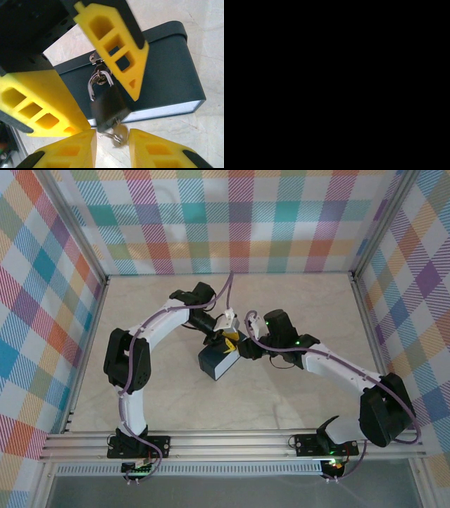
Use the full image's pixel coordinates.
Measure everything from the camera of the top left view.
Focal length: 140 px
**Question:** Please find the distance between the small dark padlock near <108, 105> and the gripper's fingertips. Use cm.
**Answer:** about 2.5 cm

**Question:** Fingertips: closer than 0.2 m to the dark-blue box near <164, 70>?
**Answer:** yes

